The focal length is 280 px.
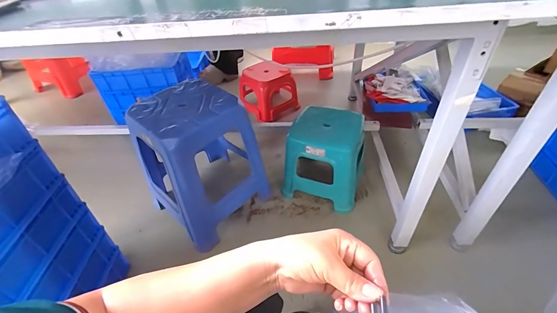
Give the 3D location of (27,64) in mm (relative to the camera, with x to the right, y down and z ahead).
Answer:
(-1808, -664, 2051)

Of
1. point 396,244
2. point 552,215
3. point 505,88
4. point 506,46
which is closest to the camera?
point 396,244

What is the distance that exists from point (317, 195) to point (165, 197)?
1.784 ft

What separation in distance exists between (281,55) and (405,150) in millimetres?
936

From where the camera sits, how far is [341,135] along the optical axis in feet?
3.029

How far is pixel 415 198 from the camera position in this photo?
2.464 feet

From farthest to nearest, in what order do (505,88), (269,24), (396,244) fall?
1. (505,88)
2. (396,244)
3. (269,24)

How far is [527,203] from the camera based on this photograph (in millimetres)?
1059

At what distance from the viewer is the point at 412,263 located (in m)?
0.981

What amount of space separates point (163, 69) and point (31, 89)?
4.711ft

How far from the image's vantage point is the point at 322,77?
1.765 m

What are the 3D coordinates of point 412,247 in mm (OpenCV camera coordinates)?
(458, 313, 972)

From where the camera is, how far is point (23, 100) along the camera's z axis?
200.7 cm

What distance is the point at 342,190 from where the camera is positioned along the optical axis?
101.2 centimetres

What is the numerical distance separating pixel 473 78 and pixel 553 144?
2.766 ft

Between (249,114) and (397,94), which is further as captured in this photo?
(249,114)

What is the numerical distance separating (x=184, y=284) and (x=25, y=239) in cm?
50.0

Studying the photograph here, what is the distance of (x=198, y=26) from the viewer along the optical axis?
381 mm

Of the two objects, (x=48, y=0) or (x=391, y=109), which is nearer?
(x=48, y=0)

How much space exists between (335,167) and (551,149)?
2.714 feet

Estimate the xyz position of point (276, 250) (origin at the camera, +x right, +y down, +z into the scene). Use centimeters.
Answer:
(-0.2, 10.4, 31.3)

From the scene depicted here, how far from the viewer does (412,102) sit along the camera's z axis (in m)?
1.200

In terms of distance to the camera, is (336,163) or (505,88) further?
(505,88)
